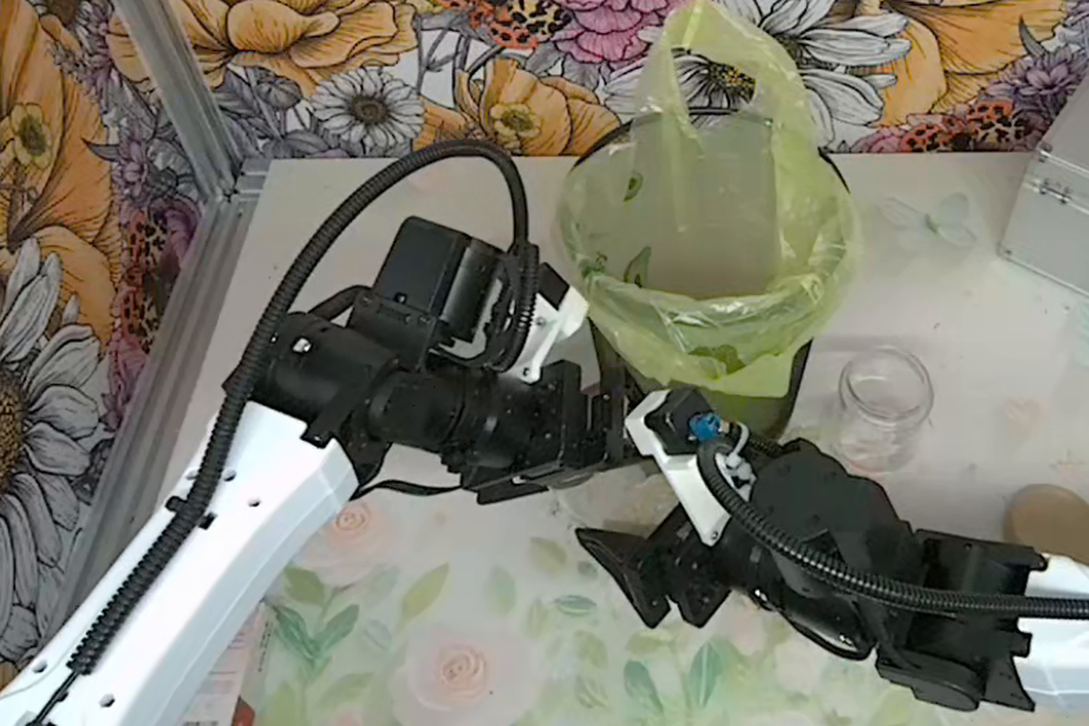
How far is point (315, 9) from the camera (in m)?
1.11
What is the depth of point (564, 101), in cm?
121.3
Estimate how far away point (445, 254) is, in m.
0.58
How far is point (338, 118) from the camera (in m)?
1.23
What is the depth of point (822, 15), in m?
1.12
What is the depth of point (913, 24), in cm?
113.0
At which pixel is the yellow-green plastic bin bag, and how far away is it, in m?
(711, 233), 0.987 m
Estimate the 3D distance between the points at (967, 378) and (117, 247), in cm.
83.7
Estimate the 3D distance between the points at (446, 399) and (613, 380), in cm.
10.4
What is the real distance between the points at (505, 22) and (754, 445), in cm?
67.4
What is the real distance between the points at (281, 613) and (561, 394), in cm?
42.6
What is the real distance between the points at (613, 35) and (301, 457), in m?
0.74
